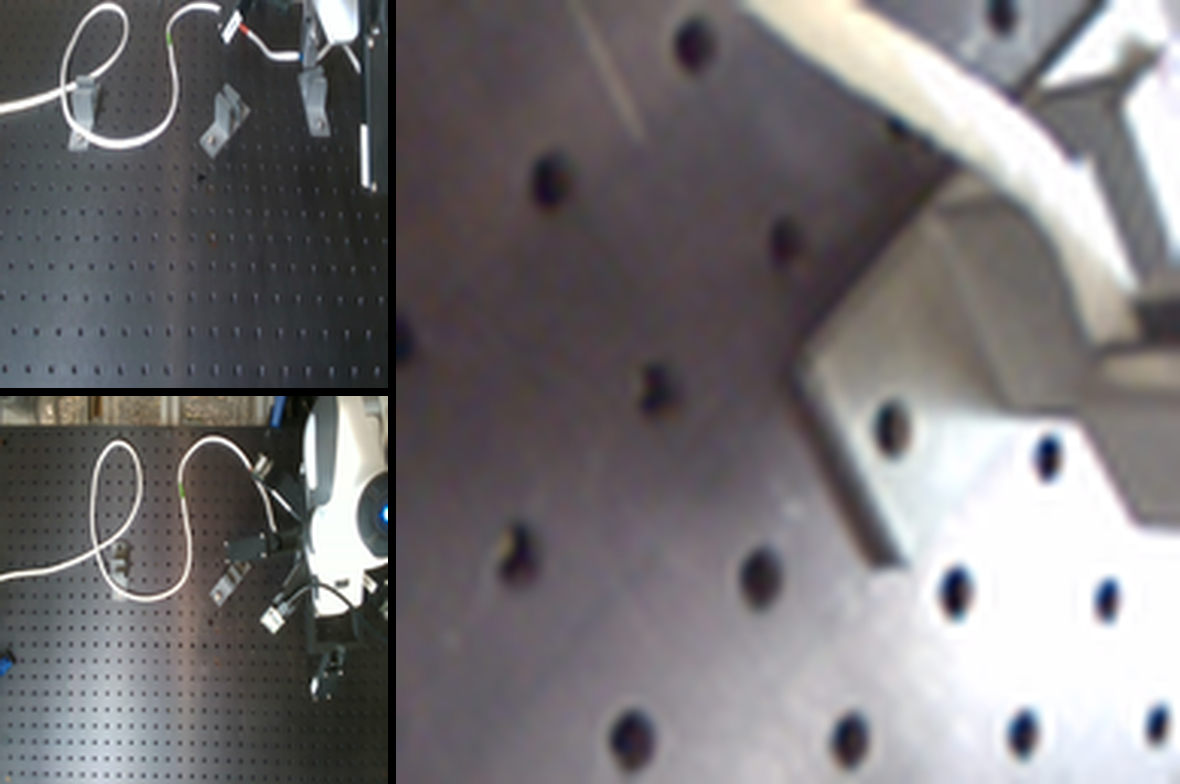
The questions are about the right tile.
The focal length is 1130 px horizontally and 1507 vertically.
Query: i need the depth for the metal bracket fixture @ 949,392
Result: ~162 mm.
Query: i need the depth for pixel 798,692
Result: ~155 mm.
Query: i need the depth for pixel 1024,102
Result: ~165 mm.
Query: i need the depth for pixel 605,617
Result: ~140 mm.
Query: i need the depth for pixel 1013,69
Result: ~171 mm.
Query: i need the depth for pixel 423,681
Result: ~127 mm.
